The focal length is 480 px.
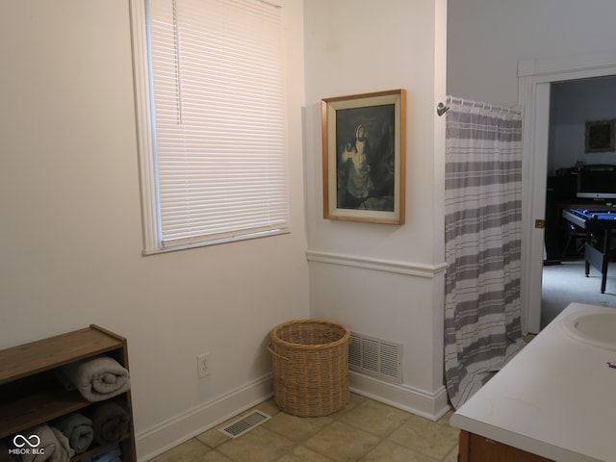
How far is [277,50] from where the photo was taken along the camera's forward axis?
2.69 meters

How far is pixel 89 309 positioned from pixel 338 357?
1.26 metres

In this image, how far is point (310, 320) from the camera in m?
2.91

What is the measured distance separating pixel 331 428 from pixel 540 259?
6.82ft

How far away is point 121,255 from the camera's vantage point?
2.09m

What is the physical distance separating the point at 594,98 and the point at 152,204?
689cm

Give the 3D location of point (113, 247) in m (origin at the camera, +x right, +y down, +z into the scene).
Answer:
(-0.83, 0.07, 2.05)

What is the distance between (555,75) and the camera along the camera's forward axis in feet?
10.8

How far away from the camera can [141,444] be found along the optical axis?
2.20 metres

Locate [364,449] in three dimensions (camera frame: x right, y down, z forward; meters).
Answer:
(0.27, 1.04, 2.28)

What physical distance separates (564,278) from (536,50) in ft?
10.5

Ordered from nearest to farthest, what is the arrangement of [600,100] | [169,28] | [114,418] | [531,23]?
[114,418], [169,28], [531,23], [600,100]

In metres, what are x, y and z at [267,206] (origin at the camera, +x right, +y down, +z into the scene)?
(-0.23, -0.14, 2.72)

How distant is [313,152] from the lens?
114 inches

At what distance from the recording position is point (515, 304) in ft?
11.3

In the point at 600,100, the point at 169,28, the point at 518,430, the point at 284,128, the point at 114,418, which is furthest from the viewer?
the point at 600,100

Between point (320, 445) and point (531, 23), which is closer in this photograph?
point (320, 445)

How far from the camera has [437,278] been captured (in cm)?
252

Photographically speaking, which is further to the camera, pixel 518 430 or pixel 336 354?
pixel 336 354

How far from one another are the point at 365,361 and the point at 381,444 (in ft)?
1.80

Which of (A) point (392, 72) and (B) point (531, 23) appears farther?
(B) point (531, 23)

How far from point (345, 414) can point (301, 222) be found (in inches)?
44.2

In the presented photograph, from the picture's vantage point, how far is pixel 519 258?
3.41m
